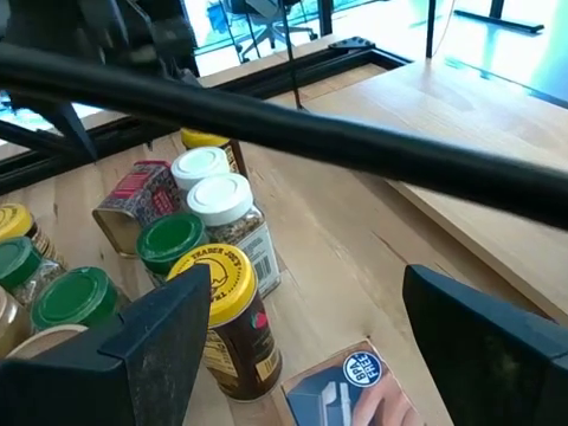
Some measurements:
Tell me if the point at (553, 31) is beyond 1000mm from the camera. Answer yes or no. yes
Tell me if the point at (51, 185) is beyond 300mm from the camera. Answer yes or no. yes
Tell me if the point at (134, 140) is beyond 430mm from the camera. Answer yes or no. yes
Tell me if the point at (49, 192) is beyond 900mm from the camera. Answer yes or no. no
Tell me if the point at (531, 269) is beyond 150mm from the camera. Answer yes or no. yes
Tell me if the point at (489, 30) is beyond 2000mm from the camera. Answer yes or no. yes
